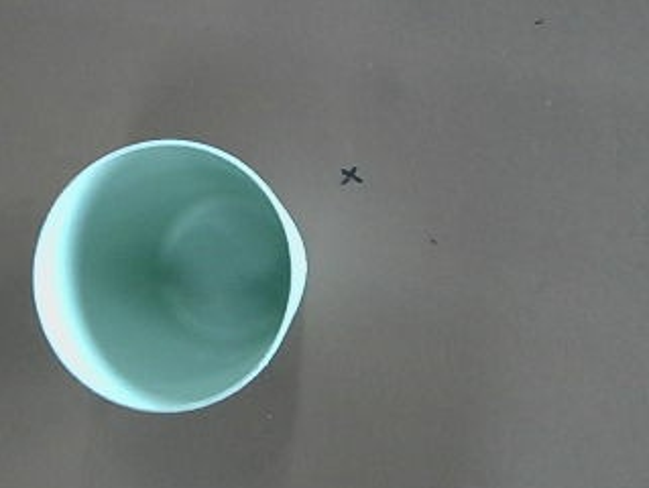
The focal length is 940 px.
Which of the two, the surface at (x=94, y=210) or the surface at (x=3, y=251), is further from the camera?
The surface at (x=3, y=251) is farther.
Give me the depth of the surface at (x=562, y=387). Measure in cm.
Around 32.9 centimeters.
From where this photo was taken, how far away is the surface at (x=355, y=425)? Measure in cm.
Roughly 33.8 centimeters from the viewpoint.
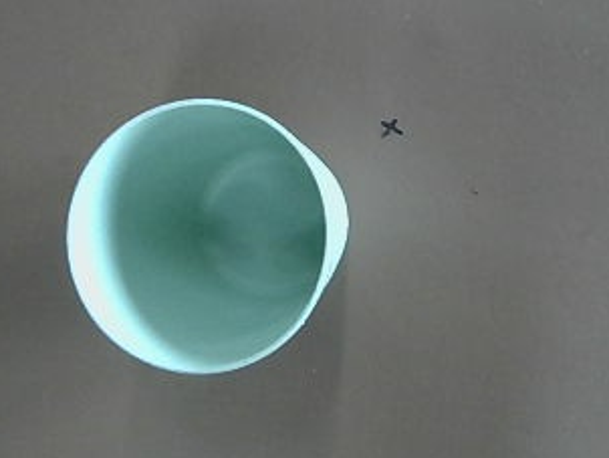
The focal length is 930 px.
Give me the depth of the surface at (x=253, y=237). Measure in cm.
Around 34.1 centimeters.
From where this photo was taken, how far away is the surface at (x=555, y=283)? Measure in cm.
Roughly 32.1 centimeters from the viewpoint.
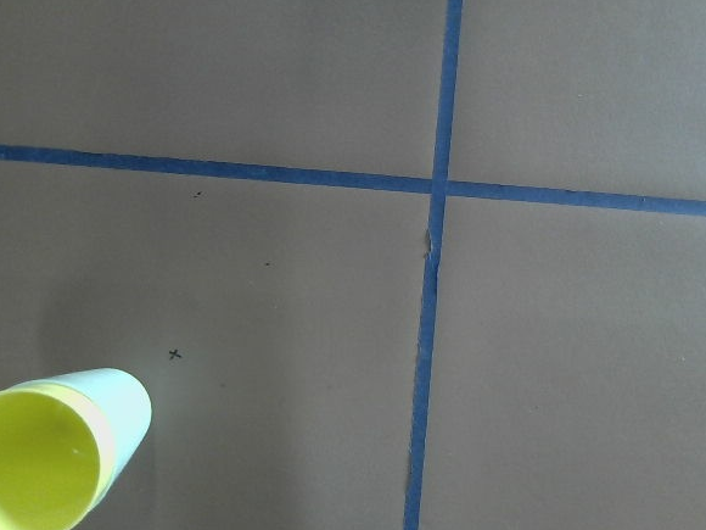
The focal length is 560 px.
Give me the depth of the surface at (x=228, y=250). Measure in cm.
Around 37.2 centimeters.
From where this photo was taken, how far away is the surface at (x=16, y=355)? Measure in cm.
Roughly 37.2 centimeters from the viewpoint.
